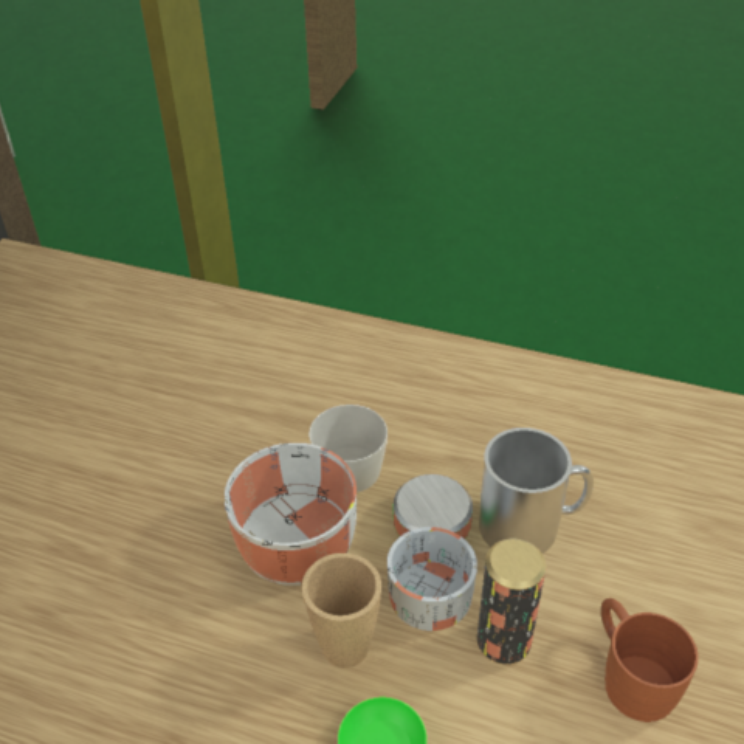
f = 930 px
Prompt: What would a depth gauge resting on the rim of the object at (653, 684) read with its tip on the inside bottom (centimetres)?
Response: 6.7

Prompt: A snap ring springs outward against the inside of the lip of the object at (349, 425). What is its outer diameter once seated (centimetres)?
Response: 8.4

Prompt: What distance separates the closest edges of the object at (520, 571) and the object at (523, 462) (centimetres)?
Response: 7.3

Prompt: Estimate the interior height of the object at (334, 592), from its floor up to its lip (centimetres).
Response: 10.1

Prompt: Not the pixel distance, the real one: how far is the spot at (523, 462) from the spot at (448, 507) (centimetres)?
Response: 9.4

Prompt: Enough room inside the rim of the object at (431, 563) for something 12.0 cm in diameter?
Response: No.

